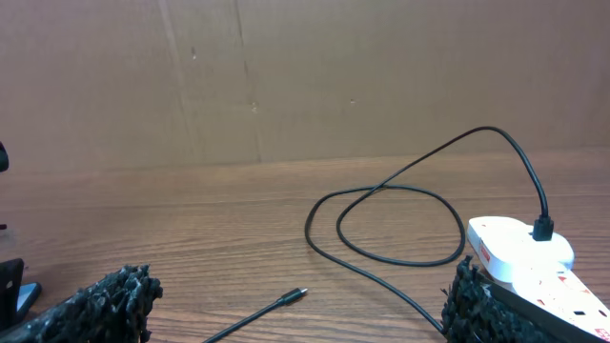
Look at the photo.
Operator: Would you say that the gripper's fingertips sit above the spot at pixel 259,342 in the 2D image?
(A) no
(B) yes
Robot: B
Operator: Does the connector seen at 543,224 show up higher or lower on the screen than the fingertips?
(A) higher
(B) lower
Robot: A
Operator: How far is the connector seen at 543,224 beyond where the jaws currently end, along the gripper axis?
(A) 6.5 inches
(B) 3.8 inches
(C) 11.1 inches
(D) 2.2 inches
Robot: A
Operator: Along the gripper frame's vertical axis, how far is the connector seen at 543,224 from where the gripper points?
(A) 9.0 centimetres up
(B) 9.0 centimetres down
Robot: B
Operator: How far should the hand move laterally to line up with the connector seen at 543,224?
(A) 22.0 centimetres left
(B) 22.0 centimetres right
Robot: B
